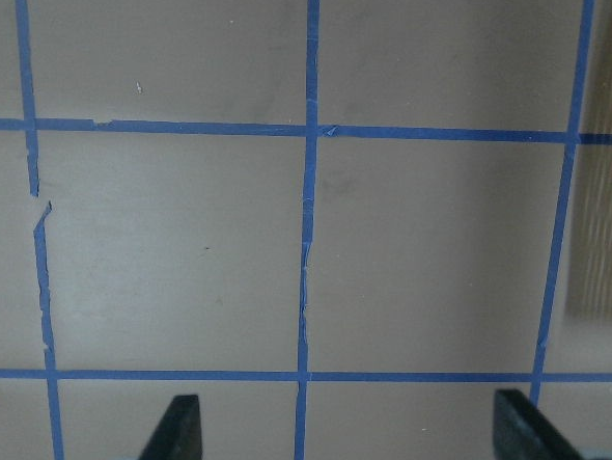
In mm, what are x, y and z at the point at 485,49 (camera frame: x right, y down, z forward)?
(156, -156, 416)

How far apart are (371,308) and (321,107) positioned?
0.642 ft

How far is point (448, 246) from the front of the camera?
1.493 feet

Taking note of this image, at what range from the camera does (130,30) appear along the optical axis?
0.403 meters

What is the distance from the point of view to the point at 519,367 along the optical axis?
0.487 m

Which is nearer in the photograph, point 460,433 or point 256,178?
point 256,178

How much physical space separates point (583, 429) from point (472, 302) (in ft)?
0.641

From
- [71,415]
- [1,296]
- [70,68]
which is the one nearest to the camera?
[70,68]

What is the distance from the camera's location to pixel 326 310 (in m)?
0.466

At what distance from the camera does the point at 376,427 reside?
49.7 cm

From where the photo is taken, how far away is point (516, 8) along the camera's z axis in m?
0.409

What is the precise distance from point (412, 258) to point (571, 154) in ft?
0.564

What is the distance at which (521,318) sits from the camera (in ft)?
1.557

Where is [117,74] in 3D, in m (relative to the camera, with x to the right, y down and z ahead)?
(-0.160, -0.133, 0.410)

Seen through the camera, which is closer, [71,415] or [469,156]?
[469,156]

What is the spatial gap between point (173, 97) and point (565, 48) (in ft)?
1.127

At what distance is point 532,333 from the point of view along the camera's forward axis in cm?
47.9

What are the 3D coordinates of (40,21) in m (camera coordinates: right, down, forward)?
(-0.220, -0.174, 0.399)

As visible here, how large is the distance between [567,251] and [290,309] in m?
0.271

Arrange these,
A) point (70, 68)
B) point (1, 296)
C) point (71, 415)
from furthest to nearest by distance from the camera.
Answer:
point (71, 415), point (1, 296), point (70, 68)

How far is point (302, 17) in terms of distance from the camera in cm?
40.5

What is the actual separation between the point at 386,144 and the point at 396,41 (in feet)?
0.288
